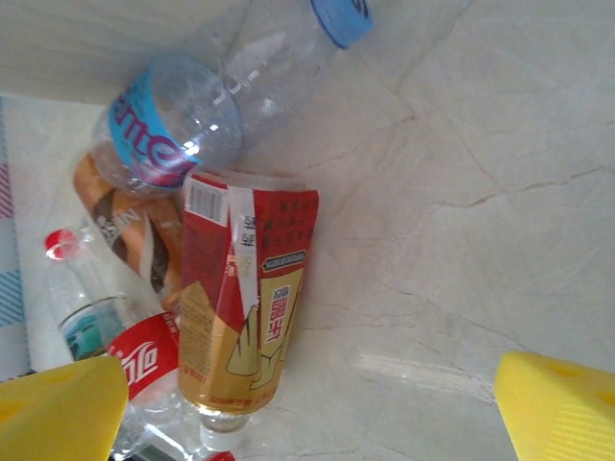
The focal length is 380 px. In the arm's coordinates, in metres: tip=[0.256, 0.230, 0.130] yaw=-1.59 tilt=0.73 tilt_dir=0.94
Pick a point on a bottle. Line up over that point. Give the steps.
Bottle: at (174, 122)
Where the gripper would land: (449, 288)
Gap right in the picture ≈ -0.130 m
Gap up in the picture ≈ 0.089 m
Picture right, in the arm's axes = (cos(yaw), sin(yaw)) = (cos(-1.59), sin(-1.59)) = (-0.019, -1.000)
Picture up, in the arm's axes = (-sin(yaw), cos(yaw)) = (1.000, -0.019)
Move = gap right × picture right + gap up × picture up = -0.130 × (-0.019, -1.000) + 0.089 × (1.000, -0.019) = (0.091, 0.128) m
Goal = tip + move = (0.256, 0.230) + (0.091, 0.128) = (0.347, 0.358) m
Distance to move = √(0.091² + 0.128²) = 0.157 m
Already lined up (within 0.02 m)? 0.157 ≥ 0.02, so no
